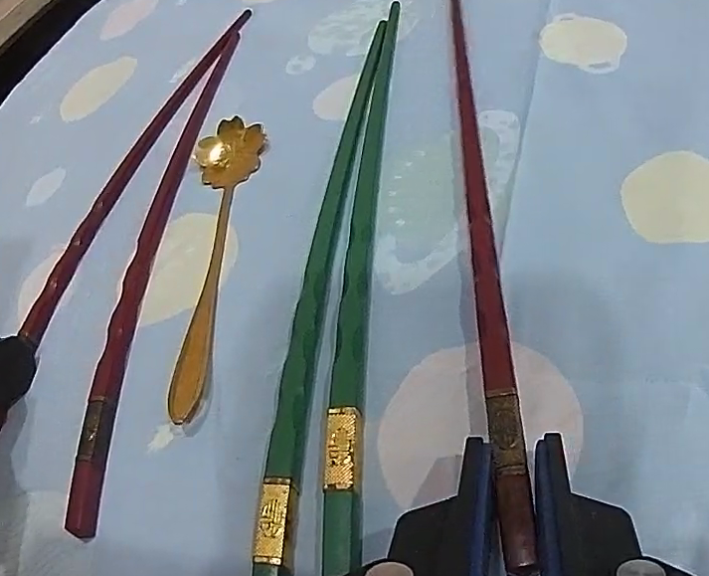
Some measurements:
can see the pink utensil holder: false
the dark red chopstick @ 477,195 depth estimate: 6.8 in
